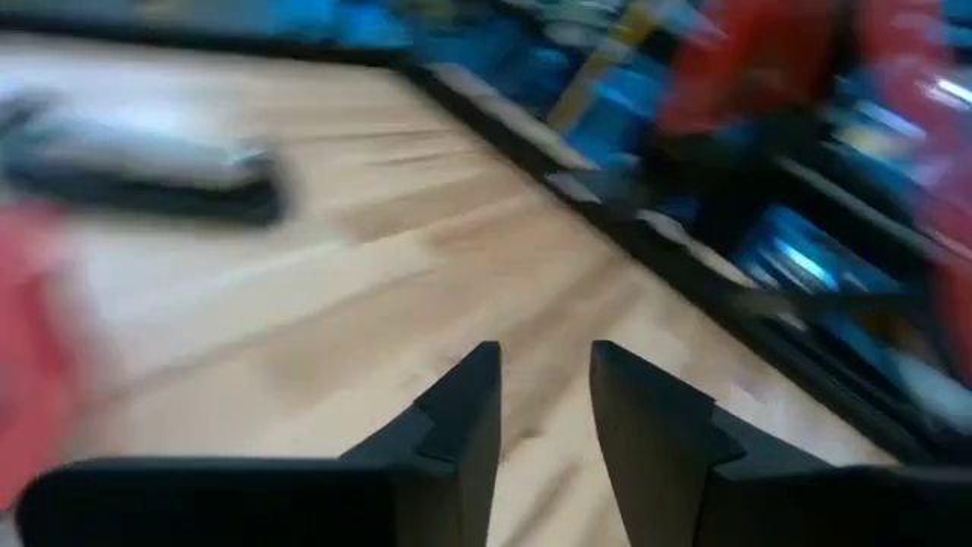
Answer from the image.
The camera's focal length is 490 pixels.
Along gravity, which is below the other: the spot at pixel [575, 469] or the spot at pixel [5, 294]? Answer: The spot at pixel [575, 469]
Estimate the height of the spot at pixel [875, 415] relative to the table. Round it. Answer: 0.02 m
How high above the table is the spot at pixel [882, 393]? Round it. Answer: 0.03 m
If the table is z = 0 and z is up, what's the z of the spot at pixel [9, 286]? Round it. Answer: 0.06 m
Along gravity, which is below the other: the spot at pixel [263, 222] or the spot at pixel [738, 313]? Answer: The spot at pixel [263, 222]
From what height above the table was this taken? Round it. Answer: 0.21 m
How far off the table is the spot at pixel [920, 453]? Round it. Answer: 0.02 m
